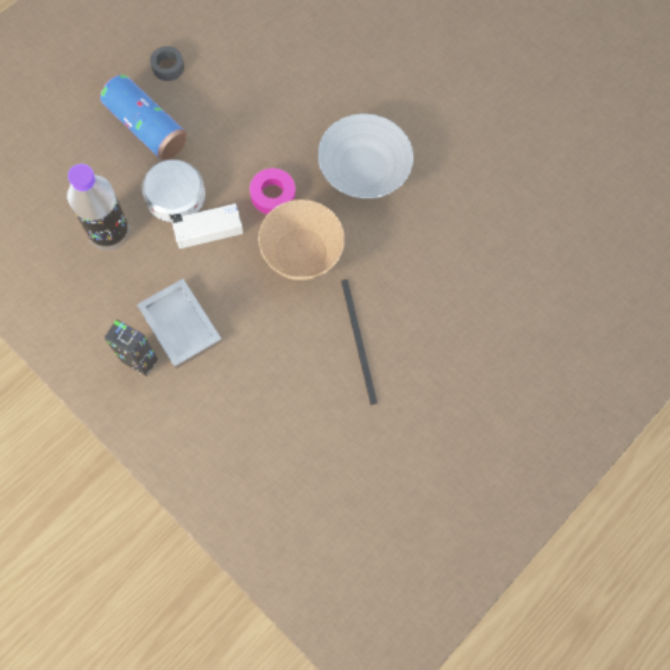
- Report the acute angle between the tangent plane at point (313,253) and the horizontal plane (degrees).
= 0
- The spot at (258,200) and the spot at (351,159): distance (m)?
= 0.152
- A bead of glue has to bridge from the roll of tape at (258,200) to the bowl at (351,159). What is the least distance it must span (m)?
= 0.044
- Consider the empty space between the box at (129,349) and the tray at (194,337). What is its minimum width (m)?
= 0.013
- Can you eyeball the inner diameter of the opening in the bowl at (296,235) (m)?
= 0.113
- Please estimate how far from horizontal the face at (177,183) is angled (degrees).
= 0
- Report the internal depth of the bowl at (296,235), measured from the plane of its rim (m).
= 0.044
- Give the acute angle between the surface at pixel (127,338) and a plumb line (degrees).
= 90
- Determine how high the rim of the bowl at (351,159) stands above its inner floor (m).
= 0.031
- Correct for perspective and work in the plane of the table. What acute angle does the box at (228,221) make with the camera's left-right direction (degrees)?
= 16
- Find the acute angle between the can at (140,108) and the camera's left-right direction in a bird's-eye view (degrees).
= 45
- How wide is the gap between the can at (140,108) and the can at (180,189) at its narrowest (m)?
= 0.010
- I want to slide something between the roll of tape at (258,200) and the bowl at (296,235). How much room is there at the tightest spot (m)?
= 0.019
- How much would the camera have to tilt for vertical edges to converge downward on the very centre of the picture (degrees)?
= 18
